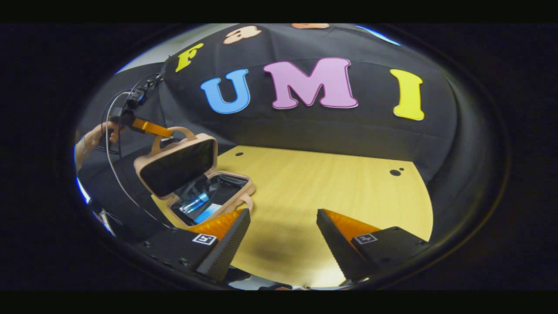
| nearest pick (the spot at column 337, row 153, the spot at column 280, row 93) | spot at column 280, row 93 |
| Euclidean the spot at column 316, row 94–the spot at column 328, row 168 (centimeters) | 37 |
| lens-to-spot at column 316, row 94 distance (centimeters) | 45 |
| d(the spot at column 294, row 173, the spot at column 337, row 153) (centimeters) | 27 |
| camera-to-spot at column 294, row 173 distance (centimeters) | 56 |
| range to the spot at column 328, row 168 (centimeters) | 55 |
